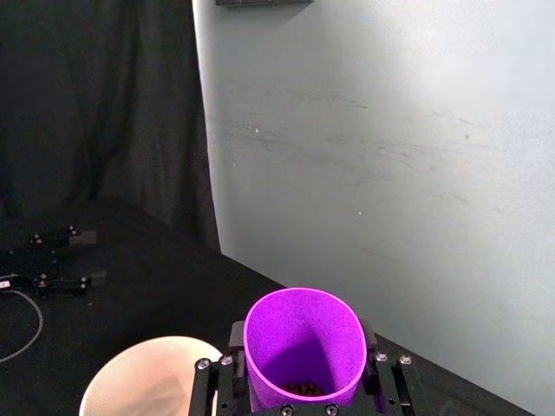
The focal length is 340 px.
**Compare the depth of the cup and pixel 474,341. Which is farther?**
pixel 474,341

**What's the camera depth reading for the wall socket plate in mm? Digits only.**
Can't see any wall socket plate

